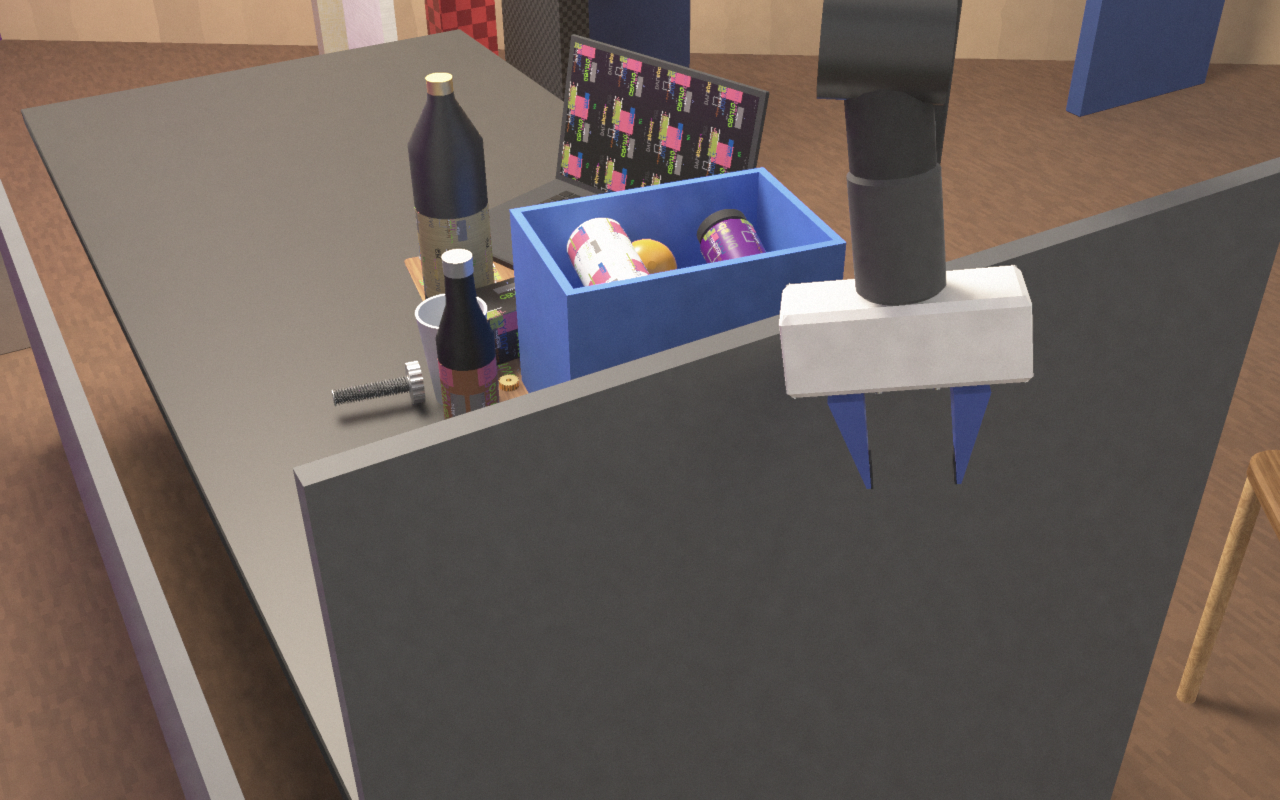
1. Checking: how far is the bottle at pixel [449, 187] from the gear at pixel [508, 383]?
Just about 0.8 feet.
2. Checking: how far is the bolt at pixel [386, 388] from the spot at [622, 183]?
Just about 1.9 feet.
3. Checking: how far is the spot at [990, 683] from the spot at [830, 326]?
Just about 2.0 feet.
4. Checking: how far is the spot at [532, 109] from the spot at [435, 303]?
Just about 2.8 feet.
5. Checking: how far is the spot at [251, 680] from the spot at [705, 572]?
Just about 4.4 feet.
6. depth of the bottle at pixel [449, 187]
I'd say 4.9 feet.
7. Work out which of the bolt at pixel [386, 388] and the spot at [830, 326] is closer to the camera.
It's the spot at [830, 326].
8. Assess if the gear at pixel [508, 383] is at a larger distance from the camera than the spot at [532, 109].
No.
